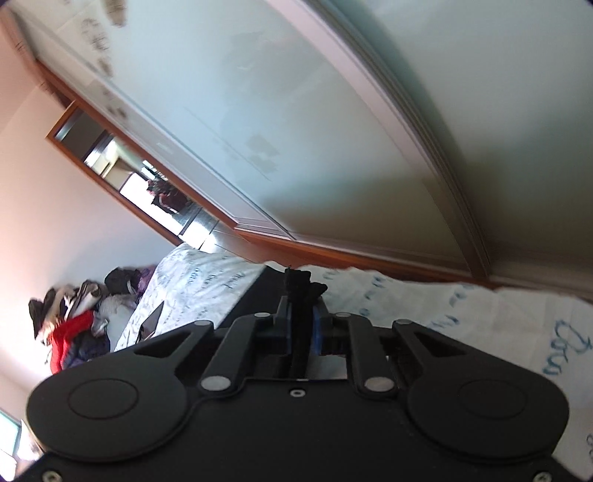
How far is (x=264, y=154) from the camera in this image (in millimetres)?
636

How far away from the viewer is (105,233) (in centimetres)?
220.7

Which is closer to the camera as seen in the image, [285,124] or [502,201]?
[502,201]

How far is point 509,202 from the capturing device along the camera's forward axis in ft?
1.032

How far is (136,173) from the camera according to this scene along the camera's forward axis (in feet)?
13.144

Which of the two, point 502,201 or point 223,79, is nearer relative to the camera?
point 502,201

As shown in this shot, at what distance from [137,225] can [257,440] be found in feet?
9.326

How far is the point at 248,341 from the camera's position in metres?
0.076

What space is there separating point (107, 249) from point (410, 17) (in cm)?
285.3

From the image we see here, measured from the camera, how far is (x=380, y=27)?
22.0 cm

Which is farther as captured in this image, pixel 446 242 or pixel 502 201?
pixel 446 242

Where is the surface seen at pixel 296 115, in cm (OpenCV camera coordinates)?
(-0.4, -21.0, 42.9)

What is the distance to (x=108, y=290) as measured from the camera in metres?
2.139

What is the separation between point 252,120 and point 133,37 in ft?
1.180

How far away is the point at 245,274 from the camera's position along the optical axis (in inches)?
12.17

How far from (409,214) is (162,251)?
259.6cm

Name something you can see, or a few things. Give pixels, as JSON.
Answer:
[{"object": "black pants", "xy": [299, 285]}]

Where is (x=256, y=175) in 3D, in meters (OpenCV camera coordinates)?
(-0.128, -0.195, 0.807)
